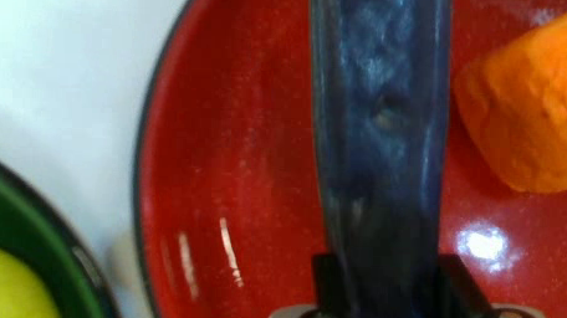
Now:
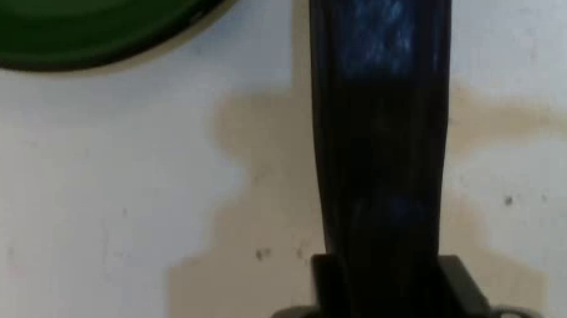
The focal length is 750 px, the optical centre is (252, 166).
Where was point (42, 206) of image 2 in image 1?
out of view
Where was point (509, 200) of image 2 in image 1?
out of view
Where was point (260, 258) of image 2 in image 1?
out of view
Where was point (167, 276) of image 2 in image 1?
out of view
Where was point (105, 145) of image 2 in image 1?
out of view
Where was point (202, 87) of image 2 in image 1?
out of view
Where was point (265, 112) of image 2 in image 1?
out of view
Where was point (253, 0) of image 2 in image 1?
out of view
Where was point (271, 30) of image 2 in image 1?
out of view
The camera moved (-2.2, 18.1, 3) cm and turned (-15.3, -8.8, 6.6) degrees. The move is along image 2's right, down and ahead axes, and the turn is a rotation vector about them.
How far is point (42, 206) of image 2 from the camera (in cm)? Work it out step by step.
Match in image 1: out of view, so can't triangulate
Estimated depth ≈ 31.6 cm
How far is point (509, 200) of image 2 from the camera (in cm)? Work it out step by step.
Match in image 1: out of view, so can't triangulate
Estimated depth ≈ 27.2 cm
